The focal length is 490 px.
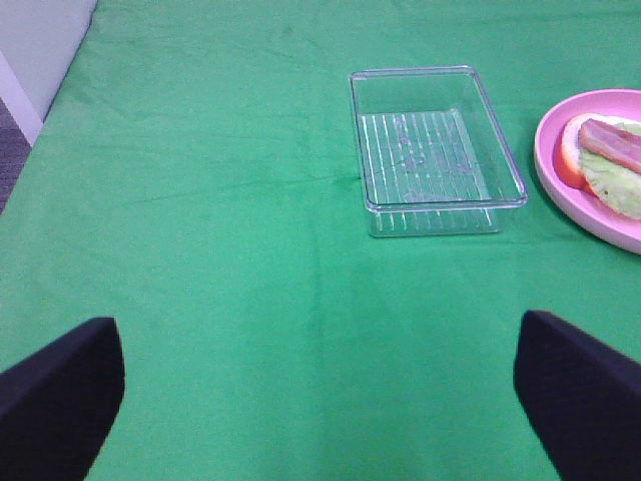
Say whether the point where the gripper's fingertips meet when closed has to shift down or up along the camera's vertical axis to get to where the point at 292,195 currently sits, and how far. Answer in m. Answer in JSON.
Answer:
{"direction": "up", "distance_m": 0.054}

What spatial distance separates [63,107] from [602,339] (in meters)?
0.582

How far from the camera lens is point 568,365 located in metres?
0.100

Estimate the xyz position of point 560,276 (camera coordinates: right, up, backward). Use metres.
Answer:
(0.202, -0.048, -0.417)

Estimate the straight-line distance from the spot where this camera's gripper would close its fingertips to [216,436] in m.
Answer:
0.259

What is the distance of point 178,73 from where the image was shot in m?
0.606

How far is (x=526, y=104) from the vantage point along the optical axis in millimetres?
559

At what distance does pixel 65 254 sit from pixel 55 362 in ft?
1.267

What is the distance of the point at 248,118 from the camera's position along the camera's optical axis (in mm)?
551

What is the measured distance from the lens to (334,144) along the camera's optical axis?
20.56 inches

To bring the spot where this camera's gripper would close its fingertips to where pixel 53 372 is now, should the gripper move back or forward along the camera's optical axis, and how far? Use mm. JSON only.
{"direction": "back", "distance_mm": 29}

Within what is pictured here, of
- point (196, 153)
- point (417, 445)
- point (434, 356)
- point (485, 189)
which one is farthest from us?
point (196, 153)

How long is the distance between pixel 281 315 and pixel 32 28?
42.5 cm

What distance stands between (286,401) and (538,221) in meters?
0.275

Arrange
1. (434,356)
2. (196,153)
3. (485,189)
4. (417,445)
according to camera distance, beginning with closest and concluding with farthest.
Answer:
(417,445), (434,356), (485,189), (196,153)

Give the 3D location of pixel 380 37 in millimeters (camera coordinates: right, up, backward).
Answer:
(81, 237, -651)

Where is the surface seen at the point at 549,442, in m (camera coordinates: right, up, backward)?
(0.050, -0.048, -0.108)

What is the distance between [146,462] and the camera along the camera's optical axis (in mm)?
331

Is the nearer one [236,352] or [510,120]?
[236,352]

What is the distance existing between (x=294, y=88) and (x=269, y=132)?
0.081 m

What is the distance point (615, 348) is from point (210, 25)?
1.954ft

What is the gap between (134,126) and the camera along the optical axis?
545mm

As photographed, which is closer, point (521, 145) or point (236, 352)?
point (236, 352)

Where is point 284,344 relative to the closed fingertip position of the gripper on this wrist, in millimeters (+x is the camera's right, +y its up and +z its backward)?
(-26, -65, -261)

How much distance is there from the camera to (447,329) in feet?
1.274

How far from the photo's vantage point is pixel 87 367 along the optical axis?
103 mm

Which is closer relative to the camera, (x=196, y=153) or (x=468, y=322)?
(x=468, y=322)
